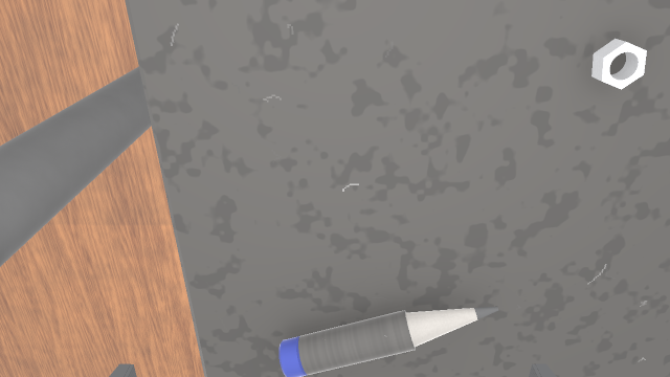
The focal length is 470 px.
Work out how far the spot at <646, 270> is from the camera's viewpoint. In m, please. Approx. 0.189 m.
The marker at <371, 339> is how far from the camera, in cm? Approx. 18.7 cm.
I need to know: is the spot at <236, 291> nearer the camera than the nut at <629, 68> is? No.
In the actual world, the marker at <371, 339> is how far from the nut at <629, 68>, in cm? Approx. 13.1 cm.
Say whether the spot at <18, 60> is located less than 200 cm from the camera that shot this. Yes.
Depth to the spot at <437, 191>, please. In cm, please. Approx. 17.4 cm.
